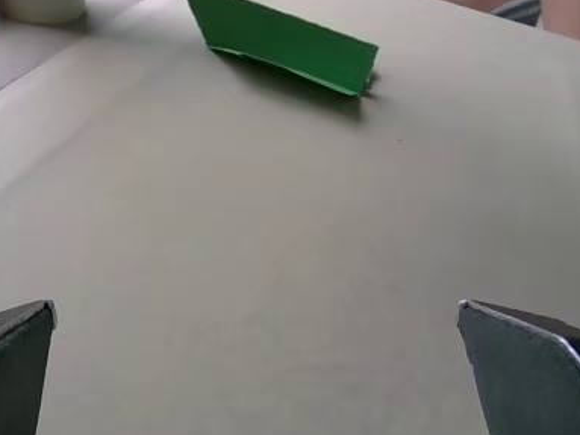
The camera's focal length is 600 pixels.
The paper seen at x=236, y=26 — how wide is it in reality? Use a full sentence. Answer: A gripper closing on the paper seen at x=236, y=26 needs an opening of about 3.2 cm.
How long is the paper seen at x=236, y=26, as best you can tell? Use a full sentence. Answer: The longest measurement of the paper seen at x=236, y=26 is around 12.8 cm.
